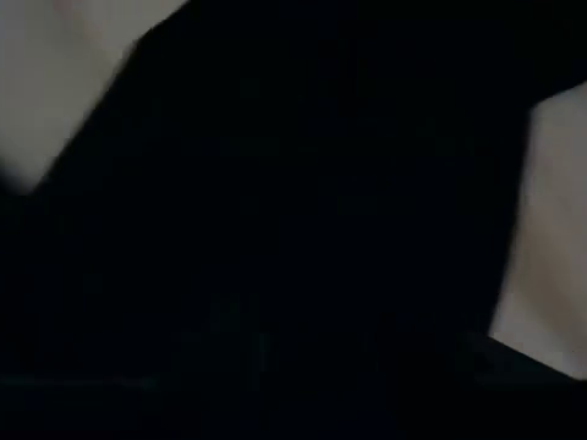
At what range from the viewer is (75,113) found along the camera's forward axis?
0.182 meters

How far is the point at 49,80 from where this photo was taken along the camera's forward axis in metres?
0.181

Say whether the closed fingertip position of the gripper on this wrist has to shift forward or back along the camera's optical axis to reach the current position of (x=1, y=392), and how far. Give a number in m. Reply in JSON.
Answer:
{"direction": "back", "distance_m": 0.076}

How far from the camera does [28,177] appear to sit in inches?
7.06

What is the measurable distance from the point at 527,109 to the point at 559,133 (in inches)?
0.77

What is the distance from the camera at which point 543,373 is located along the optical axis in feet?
0.197

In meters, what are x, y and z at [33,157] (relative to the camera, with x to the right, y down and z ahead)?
(-0.121, -0.029, 0.179)

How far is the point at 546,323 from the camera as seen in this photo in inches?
7.62

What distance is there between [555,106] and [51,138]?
0.802 feet

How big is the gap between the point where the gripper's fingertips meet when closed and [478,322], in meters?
0.121

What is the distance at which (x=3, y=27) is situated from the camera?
0.593ft

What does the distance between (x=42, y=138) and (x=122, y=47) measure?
2.26 inches

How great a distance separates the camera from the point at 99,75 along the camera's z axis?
184mm

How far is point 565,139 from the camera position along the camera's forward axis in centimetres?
19.9

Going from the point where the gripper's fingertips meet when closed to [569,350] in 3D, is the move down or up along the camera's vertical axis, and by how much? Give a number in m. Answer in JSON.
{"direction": "down", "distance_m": 0.044}

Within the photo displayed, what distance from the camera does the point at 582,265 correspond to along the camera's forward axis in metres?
0.196

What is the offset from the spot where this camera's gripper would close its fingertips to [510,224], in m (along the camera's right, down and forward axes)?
(0.099, -0.017, 0.087)

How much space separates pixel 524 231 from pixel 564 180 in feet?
0.108

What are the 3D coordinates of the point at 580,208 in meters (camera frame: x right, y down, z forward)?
(0.140, -0.006, 0.198)

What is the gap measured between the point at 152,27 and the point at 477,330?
213 millimetres

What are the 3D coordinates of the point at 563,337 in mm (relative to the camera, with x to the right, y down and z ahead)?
(130, 57, 194)

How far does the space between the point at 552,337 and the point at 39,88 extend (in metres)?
0.271
